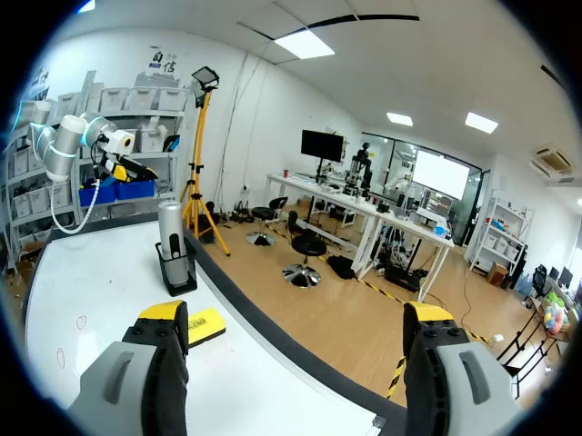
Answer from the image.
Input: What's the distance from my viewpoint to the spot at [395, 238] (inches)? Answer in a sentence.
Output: The z-distance from the camera to the spot at [395, 238] is 103in.
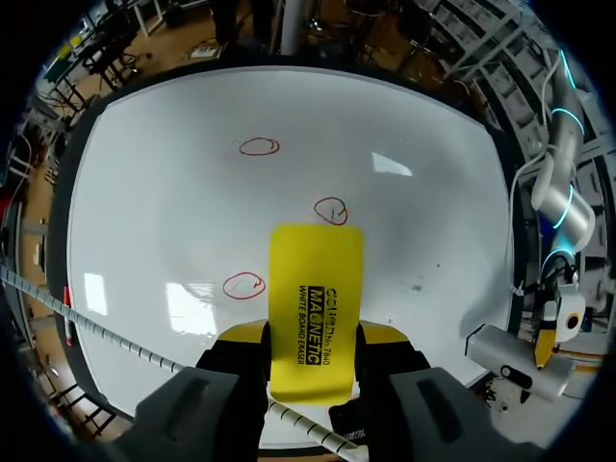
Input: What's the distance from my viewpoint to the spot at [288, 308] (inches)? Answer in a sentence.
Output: The z-distance from the camera to the spot at [288, 308] is 4in.
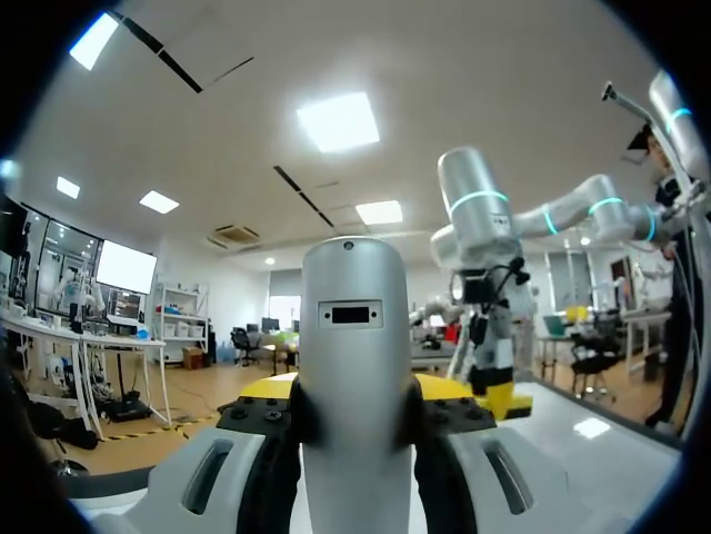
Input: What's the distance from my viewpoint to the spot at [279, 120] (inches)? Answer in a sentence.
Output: The z-distance from the camera to the spot at [279, 120] is 67in.
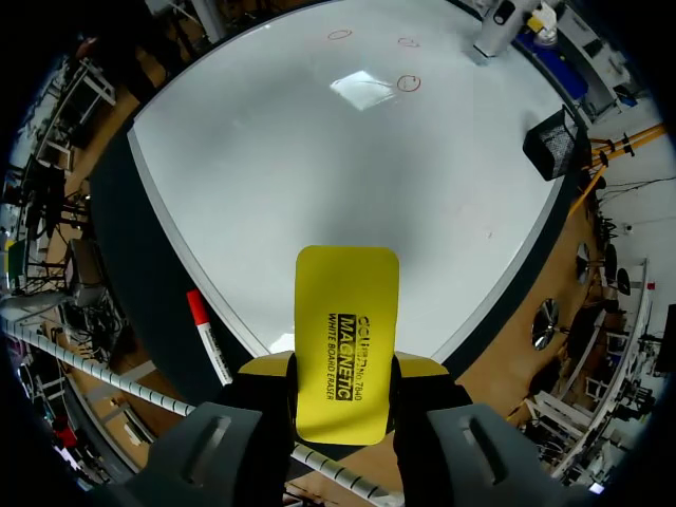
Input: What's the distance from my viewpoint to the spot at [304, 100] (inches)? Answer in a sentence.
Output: The z-distance from the camera to the spot at [304, 100] is 8in.
